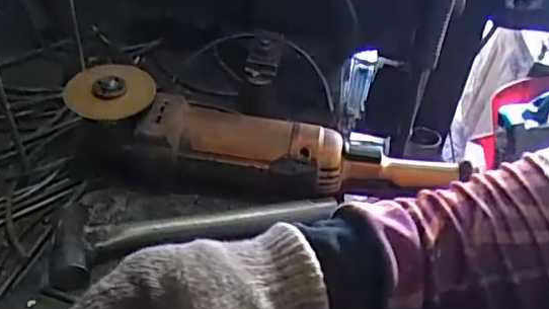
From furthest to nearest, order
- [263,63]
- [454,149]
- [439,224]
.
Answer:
[454,149] → [263,63] → [439,224]

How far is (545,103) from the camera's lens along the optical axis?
1386 millimetres

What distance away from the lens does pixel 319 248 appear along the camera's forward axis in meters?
0.29

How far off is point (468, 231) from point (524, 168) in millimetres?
59

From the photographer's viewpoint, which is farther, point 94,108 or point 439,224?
point 94,108

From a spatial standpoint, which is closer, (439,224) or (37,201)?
(439,224)

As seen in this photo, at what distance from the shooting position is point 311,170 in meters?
0.51

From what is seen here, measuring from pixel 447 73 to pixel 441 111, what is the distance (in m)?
0.16

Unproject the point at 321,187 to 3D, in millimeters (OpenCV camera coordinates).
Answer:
(43, 31, 521)

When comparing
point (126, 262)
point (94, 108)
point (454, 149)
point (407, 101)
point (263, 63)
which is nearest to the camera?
point (126, 262)

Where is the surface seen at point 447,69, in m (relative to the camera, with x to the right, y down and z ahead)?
(0.439, -0.216, 1.440)

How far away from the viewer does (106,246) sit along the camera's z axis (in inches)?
18.21

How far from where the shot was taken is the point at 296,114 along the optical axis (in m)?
0.64

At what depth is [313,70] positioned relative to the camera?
64.3 centimetres

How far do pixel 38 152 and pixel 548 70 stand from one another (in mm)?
1415

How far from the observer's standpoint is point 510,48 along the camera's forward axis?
1793mm

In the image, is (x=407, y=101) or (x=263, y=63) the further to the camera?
(x=407, y=101)

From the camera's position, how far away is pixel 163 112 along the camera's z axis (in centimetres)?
50.9

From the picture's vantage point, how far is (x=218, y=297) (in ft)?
0.84

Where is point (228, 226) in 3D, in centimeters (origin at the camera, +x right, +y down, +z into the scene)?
(-4.0, 6.3, 49.0)

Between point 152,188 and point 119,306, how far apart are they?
0.30 meters

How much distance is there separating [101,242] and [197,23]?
0.35m

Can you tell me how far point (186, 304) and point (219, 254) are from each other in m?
0.03
